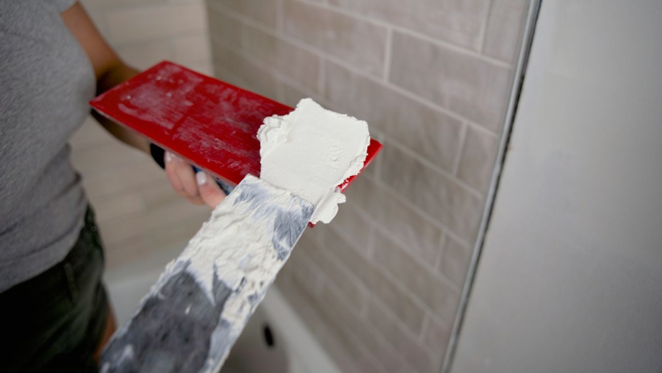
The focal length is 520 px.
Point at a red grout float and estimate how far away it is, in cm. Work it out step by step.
Position in the image: (199, 118)
Opposite edges: (100, 95), (364, 167)
Size in the image = sqrt((364 - 100)^2 + (167 - 95)^2) = 274 px
Physical size ≈ 26.2 cm
Depth = focal length * physical size / size in the image = 520 * 26.2 / 274 = 49.7 cm
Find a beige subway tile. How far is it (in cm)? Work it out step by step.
Position in the image: (395, 115)
Opposite edges: (326, 75), (457, 151)
Size in the image = sqrt((457 - 326)^2 + (151 - 75)^2) = 151 px
Physical size ≈ 18.2 cm
Depth = focal length * physical size / size in the image = 520 * 18.2 / 151 = 62.7 cm
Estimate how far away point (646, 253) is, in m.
0.435
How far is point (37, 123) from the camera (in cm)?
49.7
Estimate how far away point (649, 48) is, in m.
0.392
